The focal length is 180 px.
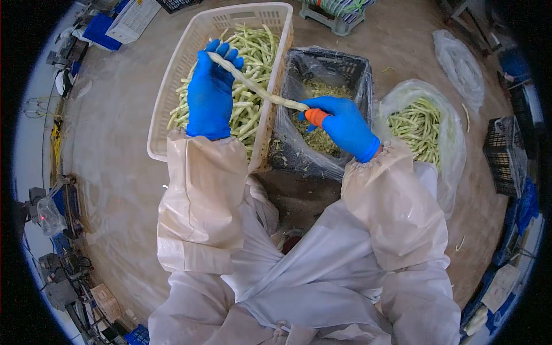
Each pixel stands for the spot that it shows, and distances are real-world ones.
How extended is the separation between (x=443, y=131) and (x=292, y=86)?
2.053 ft

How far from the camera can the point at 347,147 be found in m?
0.246

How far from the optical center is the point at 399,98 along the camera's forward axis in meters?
0.556

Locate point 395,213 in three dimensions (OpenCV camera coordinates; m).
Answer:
(0.180, 0.062, 0.231)

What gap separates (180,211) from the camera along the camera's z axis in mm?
225

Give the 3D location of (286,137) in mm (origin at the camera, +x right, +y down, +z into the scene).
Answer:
(14, -105, 495)

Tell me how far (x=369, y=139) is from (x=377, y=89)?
0.618 m

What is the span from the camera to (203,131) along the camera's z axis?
0.209 metres

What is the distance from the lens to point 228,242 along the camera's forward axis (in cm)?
26.6

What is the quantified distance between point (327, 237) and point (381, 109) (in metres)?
0.548

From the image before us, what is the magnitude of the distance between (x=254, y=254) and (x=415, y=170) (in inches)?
15.35

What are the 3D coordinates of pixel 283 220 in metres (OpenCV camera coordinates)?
(0.010, 0.194, 0.729)

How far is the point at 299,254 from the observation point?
36.8cm

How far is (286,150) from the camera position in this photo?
0.498 metres

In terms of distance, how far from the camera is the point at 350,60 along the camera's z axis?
47.0cm

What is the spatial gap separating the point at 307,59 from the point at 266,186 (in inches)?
20.06

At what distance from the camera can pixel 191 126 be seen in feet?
0.683

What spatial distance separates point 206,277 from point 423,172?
44.0 centimetres
